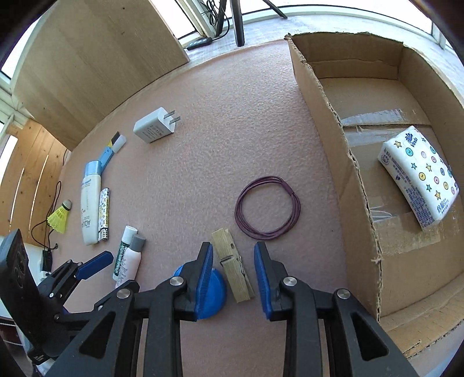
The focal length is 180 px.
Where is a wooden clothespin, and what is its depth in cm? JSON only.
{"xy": [224, 246], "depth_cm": 13.3}
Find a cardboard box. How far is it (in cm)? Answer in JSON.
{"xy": [366, 87], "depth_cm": 12.9}
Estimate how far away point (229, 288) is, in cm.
13.4
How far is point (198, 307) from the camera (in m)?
0.068
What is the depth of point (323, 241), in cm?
11.9
